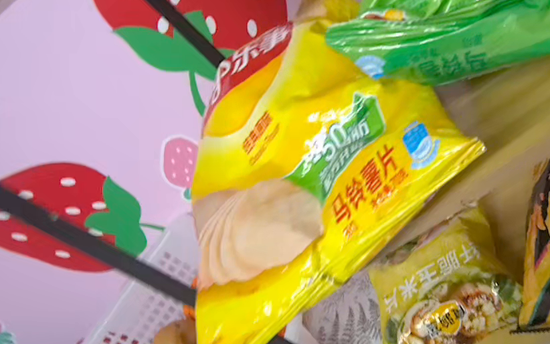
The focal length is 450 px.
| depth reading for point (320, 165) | 0.217 metres. |
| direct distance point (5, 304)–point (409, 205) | 0.719 metres. |
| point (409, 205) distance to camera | 0.161 metres. |
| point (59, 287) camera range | 0.720 metres. |
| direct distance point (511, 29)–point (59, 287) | 0.702 metres. |
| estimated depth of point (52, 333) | 0.777 metres. |
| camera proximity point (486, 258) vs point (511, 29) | Point (511, 29). |
